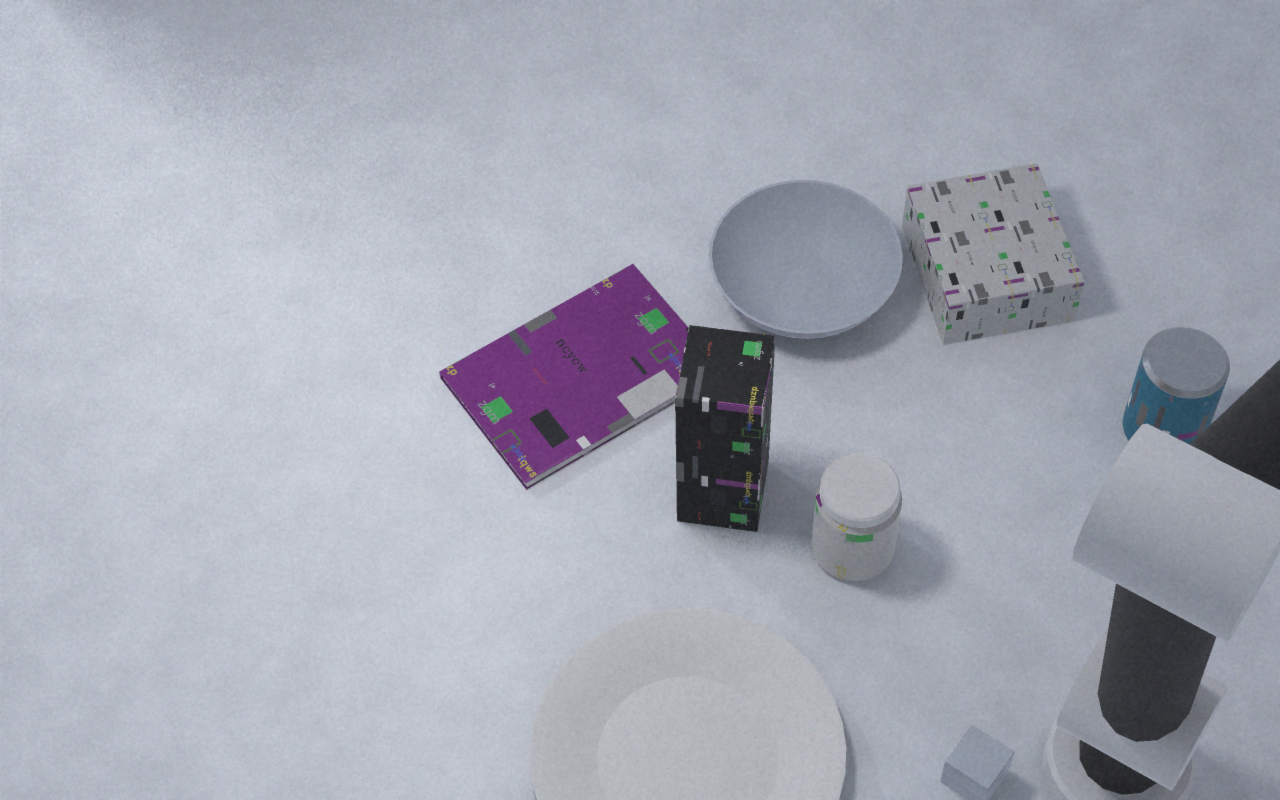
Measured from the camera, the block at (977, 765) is 1.67 meters away.
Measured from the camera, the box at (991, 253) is 1.92 meters away.
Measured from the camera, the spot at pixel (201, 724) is 1.75 meters away.
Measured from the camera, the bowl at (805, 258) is 2.00 meters away.
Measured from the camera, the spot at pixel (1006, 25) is 2.16 meters away.
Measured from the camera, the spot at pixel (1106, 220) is 2.02 meters away.
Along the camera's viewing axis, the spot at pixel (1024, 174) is 1.97 meters out.
